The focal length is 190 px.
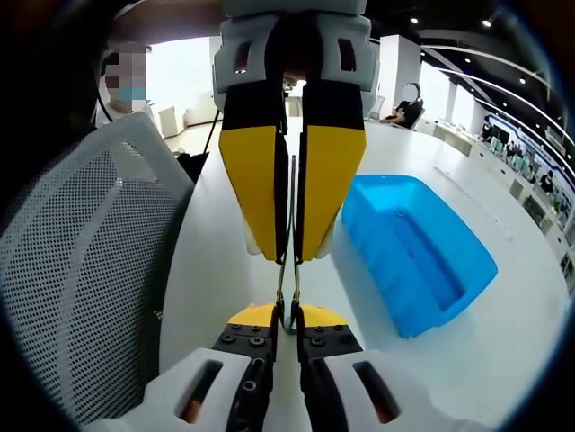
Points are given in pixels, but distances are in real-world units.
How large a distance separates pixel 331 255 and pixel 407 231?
108 millimetres

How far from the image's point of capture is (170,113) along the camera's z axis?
2.78 m

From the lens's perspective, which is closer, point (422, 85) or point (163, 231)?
point (163, 231)

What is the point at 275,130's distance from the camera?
0.06 metres

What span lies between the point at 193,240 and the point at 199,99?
448.0cm

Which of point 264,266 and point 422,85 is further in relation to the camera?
point 422,85

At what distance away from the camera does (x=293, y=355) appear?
0.355ft

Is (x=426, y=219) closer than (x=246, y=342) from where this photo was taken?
No

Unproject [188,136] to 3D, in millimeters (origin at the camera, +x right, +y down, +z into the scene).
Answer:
(-1976, -1612, 3036)

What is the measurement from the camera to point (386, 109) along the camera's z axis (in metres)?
2.91

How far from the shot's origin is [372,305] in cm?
13.8

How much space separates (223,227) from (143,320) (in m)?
0.14

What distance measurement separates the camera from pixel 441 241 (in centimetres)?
17.3

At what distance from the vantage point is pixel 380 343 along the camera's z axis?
0.11 m

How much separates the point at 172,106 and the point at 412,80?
16.127ft

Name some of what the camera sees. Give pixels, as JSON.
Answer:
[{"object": "thin steel tweezers", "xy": [297, 283]}]

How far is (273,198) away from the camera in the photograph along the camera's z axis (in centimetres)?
6.0

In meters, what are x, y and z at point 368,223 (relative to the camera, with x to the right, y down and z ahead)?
(0.069, 0.003, 0.159)
